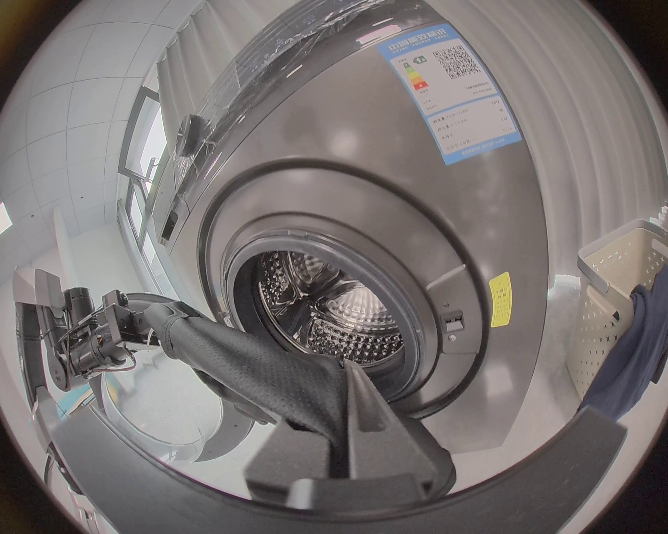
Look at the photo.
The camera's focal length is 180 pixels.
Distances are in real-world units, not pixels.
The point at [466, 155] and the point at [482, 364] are 21.2 cm apart.
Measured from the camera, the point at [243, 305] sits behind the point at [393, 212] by 17.1 cm.
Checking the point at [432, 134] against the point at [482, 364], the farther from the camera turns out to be the point at [482, 364].
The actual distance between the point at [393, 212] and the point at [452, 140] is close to 7.2 cm.
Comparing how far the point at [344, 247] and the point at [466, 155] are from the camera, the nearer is the point at [466, 155].
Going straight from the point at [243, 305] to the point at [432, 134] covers 36.2 cm.
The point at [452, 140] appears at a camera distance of 9.8 cm.
